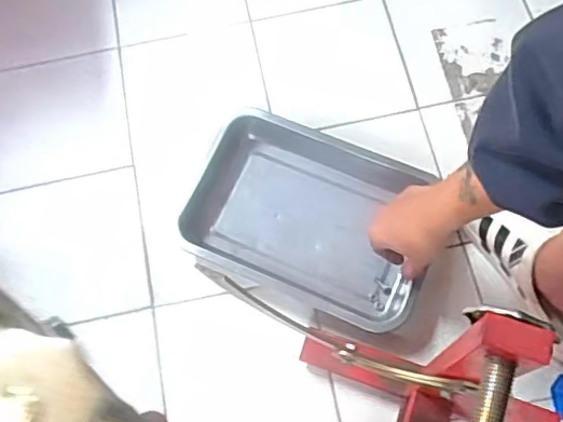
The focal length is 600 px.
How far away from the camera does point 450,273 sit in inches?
30.30

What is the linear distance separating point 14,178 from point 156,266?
0.875ft

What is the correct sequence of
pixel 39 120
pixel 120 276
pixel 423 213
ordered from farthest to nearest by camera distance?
pixel 39 120 → pixel 120 276 → pixel 423 213

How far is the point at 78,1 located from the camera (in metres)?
1.01

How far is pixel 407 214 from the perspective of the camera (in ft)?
2.03

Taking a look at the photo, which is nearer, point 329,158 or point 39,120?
point 329,158

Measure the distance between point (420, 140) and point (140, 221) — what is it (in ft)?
1.32

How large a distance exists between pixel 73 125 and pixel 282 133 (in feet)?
1.08

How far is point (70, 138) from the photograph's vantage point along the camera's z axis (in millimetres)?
911

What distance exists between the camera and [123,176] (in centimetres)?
86.9

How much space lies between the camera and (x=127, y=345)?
770mm

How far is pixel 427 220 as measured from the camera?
59.3cm

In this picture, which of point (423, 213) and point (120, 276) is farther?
point (120, 276)

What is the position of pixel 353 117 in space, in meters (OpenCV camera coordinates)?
(0.103, -0.135, 0.867)

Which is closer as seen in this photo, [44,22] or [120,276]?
[120,276]

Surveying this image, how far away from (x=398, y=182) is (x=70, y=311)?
1.512 ft

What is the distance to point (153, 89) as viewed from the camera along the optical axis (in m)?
0.92

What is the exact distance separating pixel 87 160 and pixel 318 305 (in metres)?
0.41

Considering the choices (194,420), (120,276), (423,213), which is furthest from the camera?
(120,276)

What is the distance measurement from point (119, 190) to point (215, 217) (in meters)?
0.16

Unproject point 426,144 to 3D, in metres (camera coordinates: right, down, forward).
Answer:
(0.199, -0.092, 0.828)

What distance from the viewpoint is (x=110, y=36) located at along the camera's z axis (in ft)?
3.17

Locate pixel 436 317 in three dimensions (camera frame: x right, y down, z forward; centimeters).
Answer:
(19.1, 13.2, 74.5)
